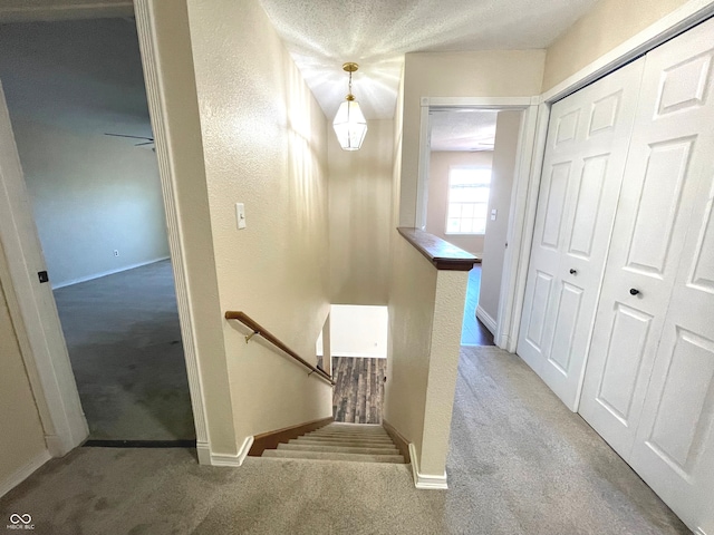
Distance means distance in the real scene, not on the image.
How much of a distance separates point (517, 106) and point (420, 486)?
261cm

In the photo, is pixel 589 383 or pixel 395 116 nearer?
pixel 589 383

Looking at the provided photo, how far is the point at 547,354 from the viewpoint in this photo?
1934 millimetres

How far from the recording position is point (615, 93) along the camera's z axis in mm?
1442

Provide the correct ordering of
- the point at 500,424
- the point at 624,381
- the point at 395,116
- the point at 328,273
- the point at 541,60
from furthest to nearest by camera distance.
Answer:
the point at 328,273 > the point at 395,116 > the point at 541,60 > the point at 500,424 > the point at 624,381

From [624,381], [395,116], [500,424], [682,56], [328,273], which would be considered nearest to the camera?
[682,56]

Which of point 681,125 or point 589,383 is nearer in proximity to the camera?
point 681,125

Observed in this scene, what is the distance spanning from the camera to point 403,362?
189 centimetres

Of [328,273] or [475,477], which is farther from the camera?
[328,273]

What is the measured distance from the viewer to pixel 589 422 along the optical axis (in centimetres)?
158

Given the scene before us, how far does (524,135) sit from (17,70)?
4440 millimetres

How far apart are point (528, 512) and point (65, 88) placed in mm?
5179

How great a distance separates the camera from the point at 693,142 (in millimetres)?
1099

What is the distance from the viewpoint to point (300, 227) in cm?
255

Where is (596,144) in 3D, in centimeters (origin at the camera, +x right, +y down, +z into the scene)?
(142, -73, 156)

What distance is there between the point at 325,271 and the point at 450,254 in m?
3.06

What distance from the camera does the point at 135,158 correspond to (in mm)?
5707

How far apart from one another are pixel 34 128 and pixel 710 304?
7331 millimetres

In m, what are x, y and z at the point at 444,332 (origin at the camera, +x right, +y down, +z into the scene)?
(0.35, 0.26, 1.05)

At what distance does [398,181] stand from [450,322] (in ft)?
5.57

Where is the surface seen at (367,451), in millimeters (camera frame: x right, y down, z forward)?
(73, 1278, 1818)

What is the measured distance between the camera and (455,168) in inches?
252

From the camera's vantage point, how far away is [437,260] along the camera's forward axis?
0.96 meters
